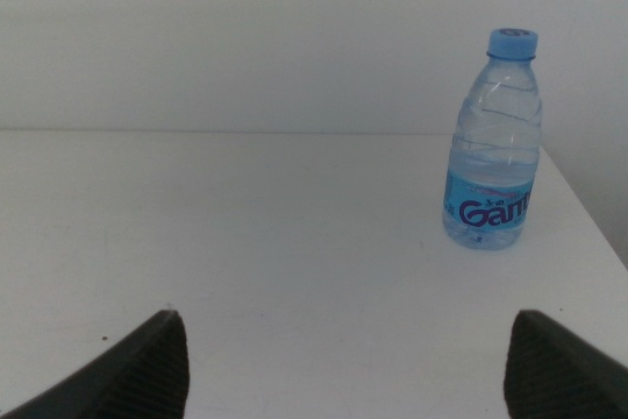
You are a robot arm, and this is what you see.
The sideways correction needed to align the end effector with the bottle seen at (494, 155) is 123 mm to the right.
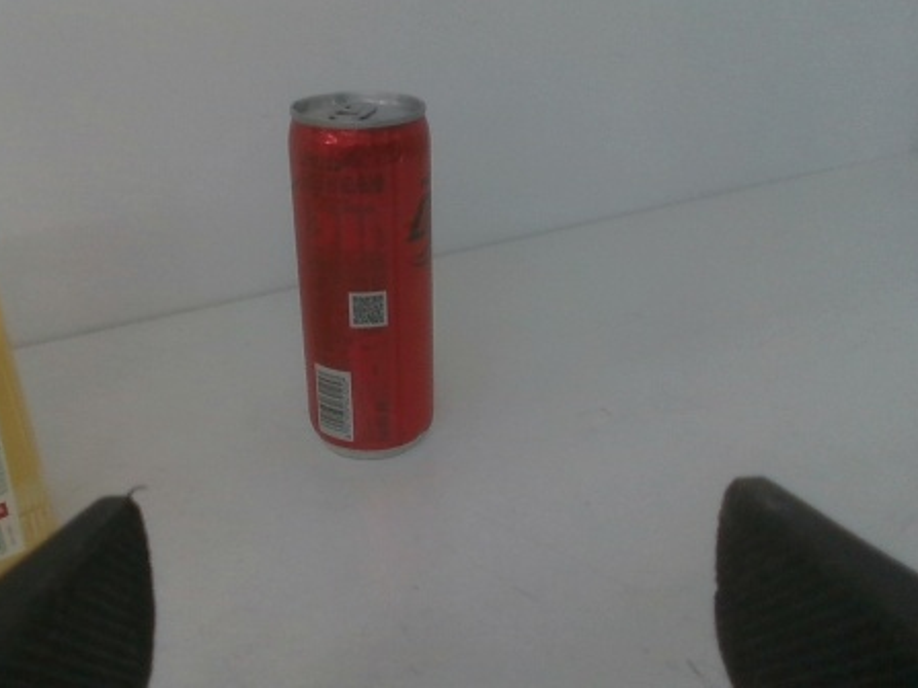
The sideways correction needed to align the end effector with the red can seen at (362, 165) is 18 mm to the left.
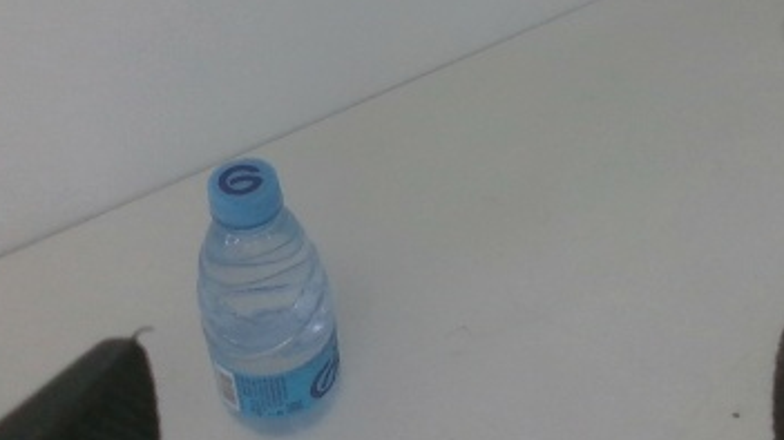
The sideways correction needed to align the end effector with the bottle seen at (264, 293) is 83 mm to the left.
